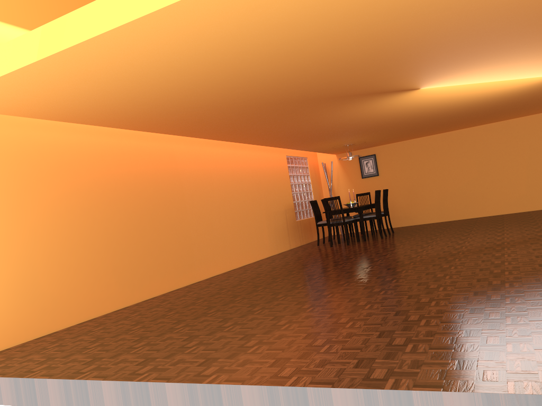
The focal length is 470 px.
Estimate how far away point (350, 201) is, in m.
8.035
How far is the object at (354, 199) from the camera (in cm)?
857.9
